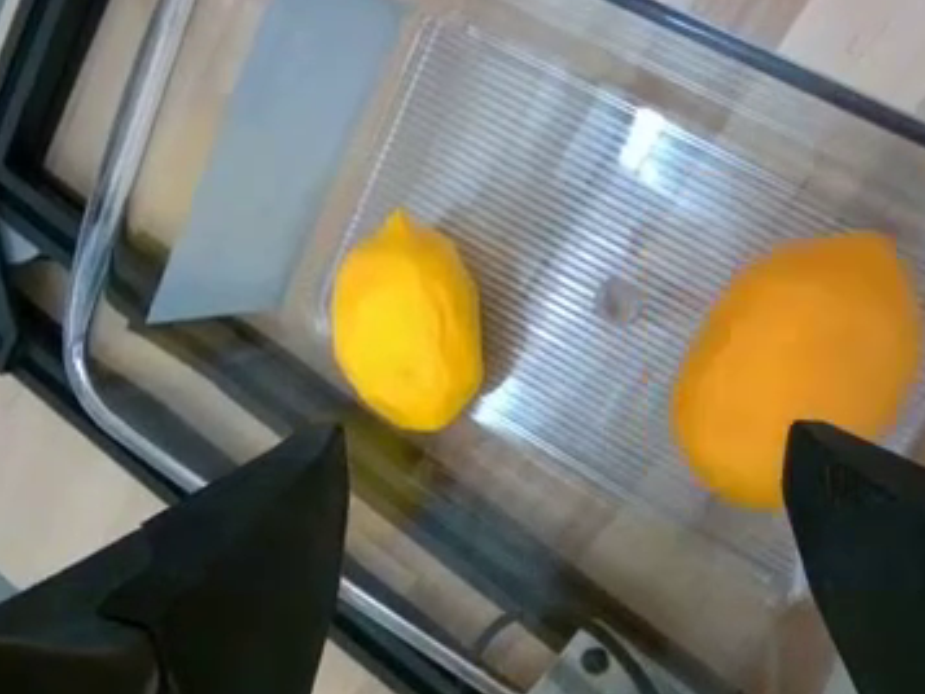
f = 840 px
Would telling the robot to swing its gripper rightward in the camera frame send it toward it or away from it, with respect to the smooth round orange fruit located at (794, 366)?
Toward it.
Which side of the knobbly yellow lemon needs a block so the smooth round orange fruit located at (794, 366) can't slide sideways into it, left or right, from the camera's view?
Right.
